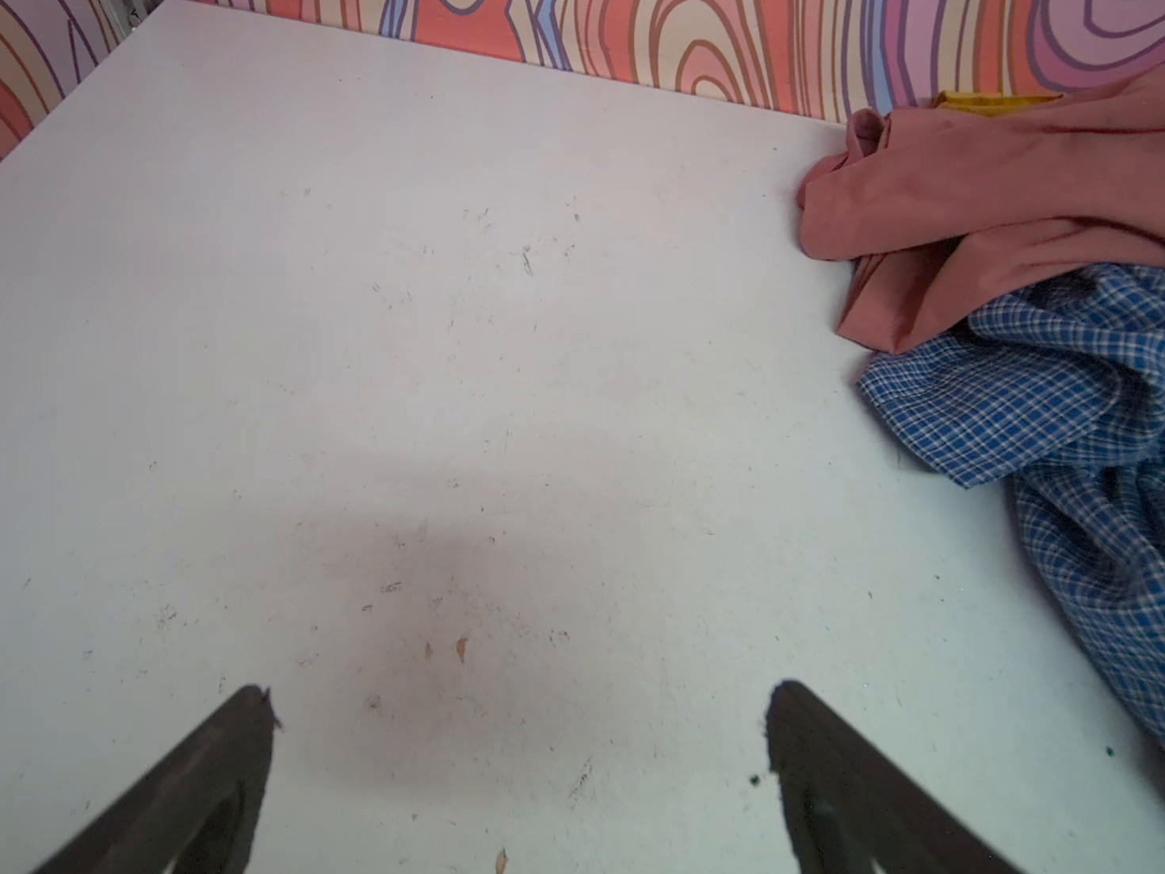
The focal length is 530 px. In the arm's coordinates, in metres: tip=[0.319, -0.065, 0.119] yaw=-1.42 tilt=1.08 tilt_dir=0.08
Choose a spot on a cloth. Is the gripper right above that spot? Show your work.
Cloth: at (1065, 390)
Where the gripper would land: (470, 763)
Offset right in the image ≈ 0.236 m
Offset up in the image ≈ 0.120 m
Image right, in the arm's axes = (cos(yaw), sin(yaw)) = (cos(-1.42), sin(-1.42)) = (0.150, -0.989)
Image up, in the arm's axes = (-sin(yaw), cos(yaw)) = (0.989, 0.150)
Move = offset right × image right + offset up × image up = 0.236 × (0.150, -0.989) + 0.120 × (0.989, 0.150) = (0.154, -0.215) m
Target = tip + move = (0.319, -0.065) + (0.154, -0.215) = (0.473, -0.280) m
Length of the move = √(0.154² + (-0.215)²) = 0.264 m
Lined up (within 0.02 m)? 0.264 ≥ 0.02, so no
